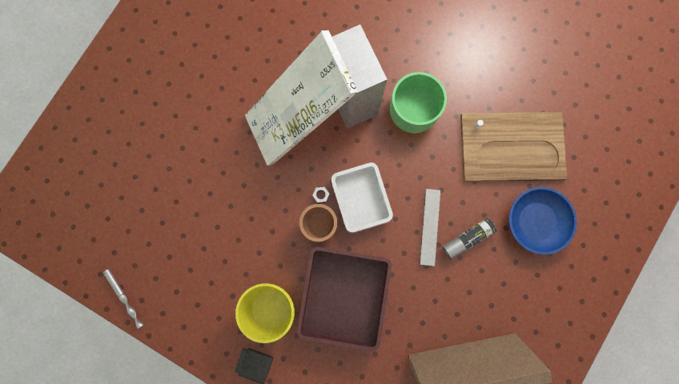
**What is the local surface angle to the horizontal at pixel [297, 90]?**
53 degrees.

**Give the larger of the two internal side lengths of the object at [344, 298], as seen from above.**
10.4 cm.

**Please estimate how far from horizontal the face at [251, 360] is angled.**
0 degrees.

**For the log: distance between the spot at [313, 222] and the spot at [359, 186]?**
7.6 cm.

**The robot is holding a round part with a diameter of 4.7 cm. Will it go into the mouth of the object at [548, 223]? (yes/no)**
Yes.

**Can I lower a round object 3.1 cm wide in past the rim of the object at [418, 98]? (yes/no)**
Yes.

